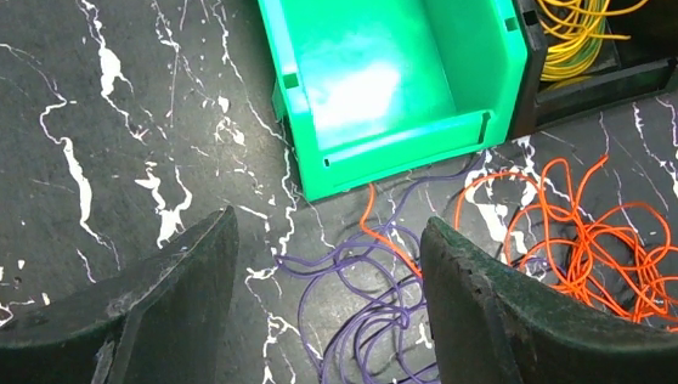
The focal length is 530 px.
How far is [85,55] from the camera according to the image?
0.973 ft

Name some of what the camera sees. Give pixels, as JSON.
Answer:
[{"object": "purple cables", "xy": [374, 314]}, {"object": "orange cables", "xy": [605, 252]}]

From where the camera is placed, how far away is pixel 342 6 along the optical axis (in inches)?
12.49

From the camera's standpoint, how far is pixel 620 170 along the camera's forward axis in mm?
347

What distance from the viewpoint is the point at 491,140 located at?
0.975 feet

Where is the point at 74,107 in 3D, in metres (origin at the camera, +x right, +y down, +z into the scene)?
(-0.152, -0.048, 0.295)

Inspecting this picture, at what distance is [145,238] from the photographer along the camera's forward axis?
11.83 inches

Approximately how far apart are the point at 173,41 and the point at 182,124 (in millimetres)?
50

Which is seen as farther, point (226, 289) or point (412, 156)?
point (412, 156)

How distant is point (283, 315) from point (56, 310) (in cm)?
23.7

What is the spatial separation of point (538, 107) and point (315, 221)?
143 mm

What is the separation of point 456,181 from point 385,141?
0.247 ft

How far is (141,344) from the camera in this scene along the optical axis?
8.0cm

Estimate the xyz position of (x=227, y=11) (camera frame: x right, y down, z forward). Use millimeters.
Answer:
(-67, -109, 309)

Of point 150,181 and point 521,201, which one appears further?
point 521,201

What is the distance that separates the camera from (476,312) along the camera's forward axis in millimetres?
94

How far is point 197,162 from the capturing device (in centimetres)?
30.5

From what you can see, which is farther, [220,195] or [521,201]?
[521,201]
